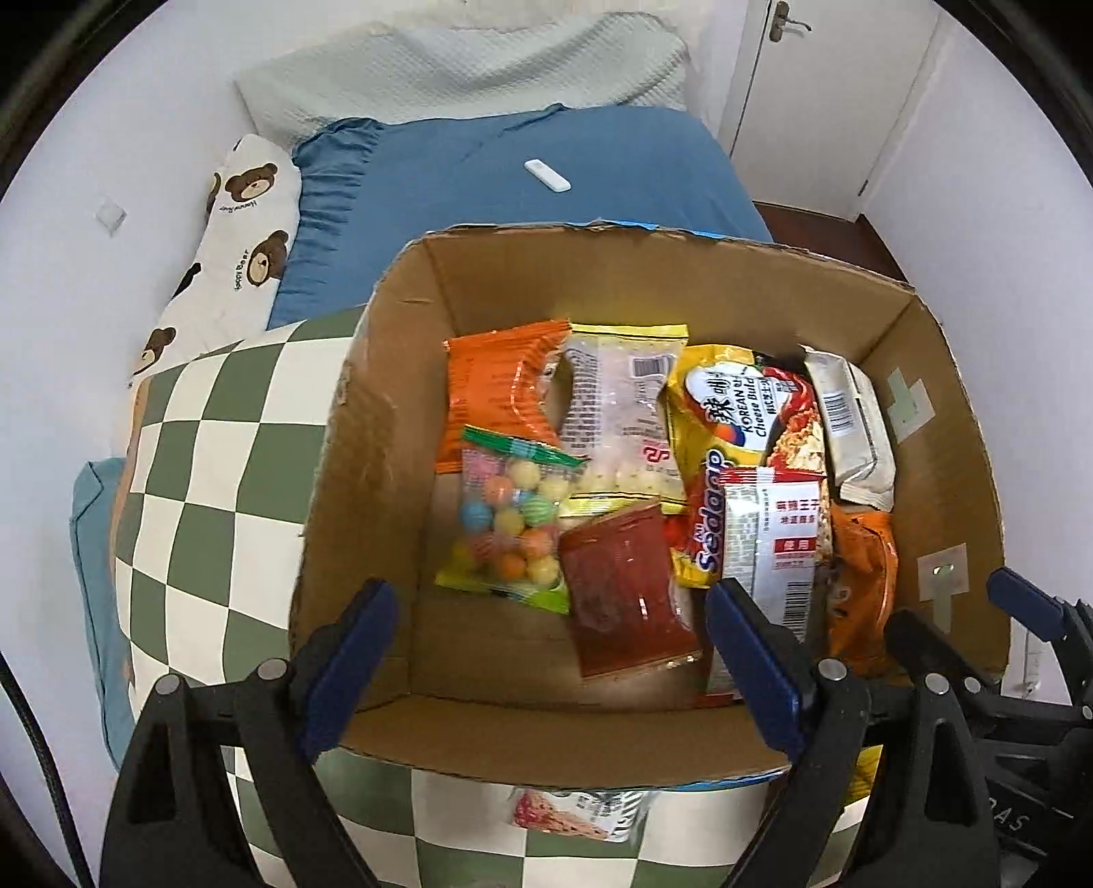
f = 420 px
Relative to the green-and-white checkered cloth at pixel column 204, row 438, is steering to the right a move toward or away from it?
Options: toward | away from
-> away from
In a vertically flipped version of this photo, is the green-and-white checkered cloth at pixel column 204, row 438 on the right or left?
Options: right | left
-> left
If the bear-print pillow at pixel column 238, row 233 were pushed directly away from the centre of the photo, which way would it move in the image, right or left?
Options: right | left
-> left
